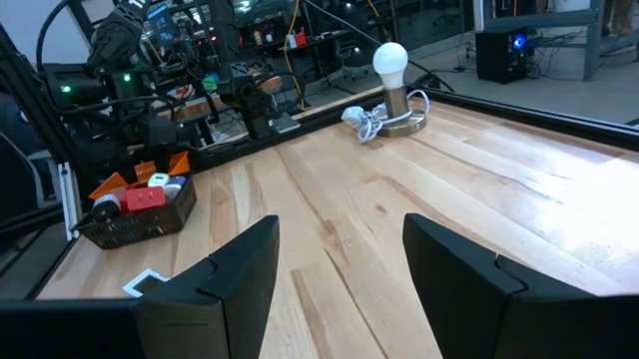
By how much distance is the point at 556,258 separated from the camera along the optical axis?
265mm

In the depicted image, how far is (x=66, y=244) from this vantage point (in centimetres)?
53.8

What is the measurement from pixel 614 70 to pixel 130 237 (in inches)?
145.35

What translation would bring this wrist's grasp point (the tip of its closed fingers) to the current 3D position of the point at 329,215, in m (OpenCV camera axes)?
(0.005, 0.030, 0.302)

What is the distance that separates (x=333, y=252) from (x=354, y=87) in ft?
12.293

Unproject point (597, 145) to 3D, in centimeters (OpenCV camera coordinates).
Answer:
(34.0, -3.9, 39.1)

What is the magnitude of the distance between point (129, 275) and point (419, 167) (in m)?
0.411

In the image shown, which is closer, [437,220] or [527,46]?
[437,220]

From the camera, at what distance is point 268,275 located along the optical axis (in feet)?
0.299

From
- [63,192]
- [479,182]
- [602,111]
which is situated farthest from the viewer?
[602,111]

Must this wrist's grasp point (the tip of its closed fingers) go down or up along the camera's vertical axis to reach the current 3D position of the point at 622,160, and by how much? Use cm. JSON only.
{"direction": "up", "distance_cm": 3.7}

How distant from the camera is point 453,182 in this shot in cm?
40.3

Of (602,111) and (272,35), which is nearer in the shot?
(602,111)

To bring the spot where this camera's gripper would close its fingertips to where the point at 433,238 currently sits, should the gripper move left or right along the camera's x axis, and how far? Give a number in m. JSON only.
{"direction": "right", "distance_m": 0.019}

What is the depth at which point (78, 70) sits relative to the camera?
494mm

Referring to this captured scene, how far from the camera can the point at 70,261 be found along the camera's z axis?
48.3 cm

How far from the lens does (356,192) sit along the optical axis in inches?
17.51

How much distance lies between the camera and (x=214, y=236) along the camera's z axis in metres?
0.441

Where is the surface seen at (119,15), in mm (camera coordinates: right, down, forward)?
(-307, -250, 500)

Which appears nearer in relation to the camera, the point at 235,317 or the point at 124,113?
the point at 235,317

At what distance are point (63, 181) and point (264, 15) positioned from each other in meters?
3.612

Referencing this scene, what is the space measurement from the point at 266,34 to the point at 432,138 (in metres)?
3.692

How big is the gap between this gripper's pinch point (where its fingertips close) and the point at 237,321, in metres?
0.051

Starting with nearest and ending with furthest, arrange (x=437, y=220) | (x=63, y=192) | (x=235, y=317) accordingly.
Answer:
(x=235, y=317) → (x=437, y=220) → (x=63, y=192)

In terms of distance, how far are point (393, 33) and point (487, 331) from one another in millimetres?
4976

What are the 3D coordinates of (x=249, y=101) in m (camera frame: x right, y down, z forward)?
(-0.138, -0.152, 0.656)

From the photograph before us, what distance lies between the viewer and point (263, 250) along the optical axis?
3.31 inches
